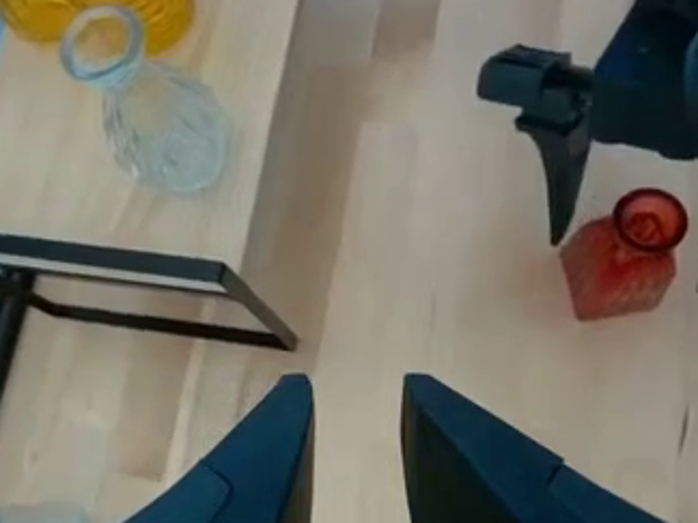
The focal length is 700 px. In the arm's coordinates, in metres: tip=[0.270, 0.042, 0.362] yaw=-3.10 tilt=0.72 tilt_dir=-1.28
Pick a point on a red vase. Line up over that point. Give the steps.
Red vase: at (619, 250)
Going straight down, the gripper lands at: (425, 497)
Offset right in the picture ≈ 0.119 m
Offset up in the picture ≈ 0.129 m
Picture right, in the arm's axes = (cos(yaw), sin(yaw)) = (cos(-3.10), sin(-3.10)) = (-0.999, -0.042)
Picture up, in the arm's axes = (-sin(yaw), cos(yaw)) = (0.042, -0.999)
Move = offset right × picture right + offset up × picture up = 0.119 × (-0.999, -0.042) + 0.129 × (0.042, -0.999) = (-0.113, -0.134) m
Target = tip + move = (0.270, 0.042) + (-0.113, -0.134) = (0.157, -0.092) m
Length of the move = √((-0.113)² + (-0.134)²) = 0.175 m
Lined up to begin with (within 0.02 m)? 0.175 ≥ 0.02, so no
